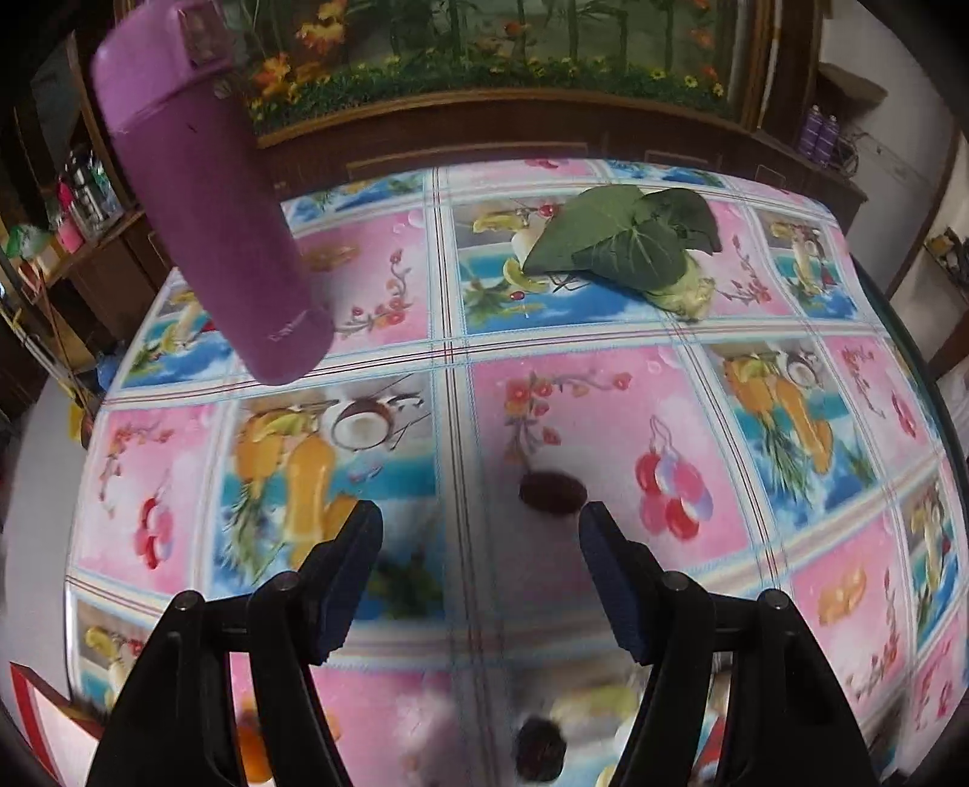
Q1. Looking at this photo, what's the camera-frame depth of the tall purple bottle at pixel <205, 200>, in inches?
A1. 4.1

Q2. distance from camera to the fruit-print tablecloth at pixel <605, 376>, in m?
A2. 0.193

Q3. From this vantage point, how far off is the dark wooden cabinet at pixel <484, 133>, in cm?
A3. 77.8

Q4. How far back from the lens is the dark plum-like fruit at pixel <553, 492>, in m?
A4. 0.161

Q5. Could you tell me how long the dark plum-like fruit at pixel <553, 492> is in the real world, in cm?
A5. 3.1

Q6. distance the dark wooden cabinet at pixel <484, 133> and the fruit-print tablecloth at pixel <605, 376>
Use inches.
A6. 36.0

